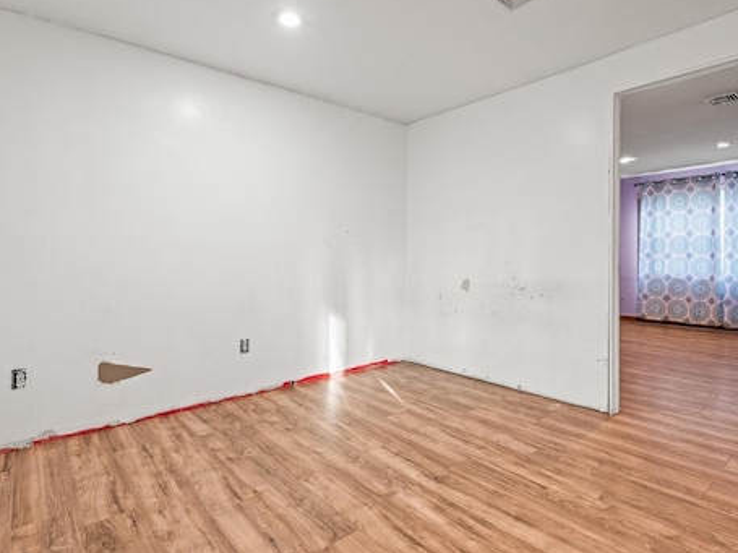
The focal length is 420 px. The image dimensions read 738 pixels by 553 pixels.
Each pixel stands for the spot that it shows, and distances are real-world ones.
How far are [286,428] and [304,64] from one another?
8.53 feet

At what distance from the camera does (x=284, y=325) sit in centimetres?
371

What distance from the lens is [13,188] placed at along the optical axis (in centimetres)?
259

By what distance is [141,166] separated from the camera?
9.79ft

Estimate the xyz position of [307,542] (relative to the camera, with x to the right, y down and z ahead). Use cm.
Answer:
(-23, 102, 169)

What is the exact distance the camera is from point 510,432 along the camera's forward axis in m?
2.66

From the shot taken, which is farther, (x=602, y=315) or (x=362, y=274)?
(x=362, y=274)

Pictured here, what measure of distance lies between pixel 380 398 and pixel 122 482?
68.2 inches

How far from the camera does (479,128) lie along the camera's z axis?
148 inches

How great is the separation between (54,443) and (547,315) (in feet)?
11.2

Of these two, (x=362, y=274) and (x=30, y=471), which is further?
(x=362, y=274)

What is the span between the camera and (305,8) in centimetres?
242

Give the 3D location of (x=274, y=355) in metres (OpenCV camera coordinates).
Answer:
(-0.77, 0.66, 3.65)

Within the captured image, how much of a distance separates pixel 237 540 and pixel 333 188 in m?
2.93

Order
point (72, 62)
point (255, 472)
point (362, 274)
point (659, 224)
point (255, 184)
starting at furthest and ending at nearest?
point (659, 224)
point (362, 274)
point (255, 184)
point (72, 62)
point (255, 472)

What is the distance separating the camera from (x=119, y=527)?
1.84 metres

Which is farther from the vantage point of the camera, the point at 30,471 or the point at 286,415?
the point at 286,415

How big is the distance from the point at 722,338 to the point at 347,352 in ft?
17.0

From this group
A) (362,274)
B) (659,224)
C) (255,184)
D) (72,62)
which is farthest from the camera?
(659,224)

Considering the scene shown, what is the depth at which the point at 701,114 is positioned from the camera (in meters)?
3.74

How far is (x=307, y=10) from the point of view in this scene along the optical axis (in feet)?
7.99

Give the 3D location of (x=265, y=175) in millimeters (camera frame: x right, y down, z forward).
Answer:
(-852, -851, 3553)

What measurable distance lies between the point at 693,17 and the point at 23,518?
4.27 meters
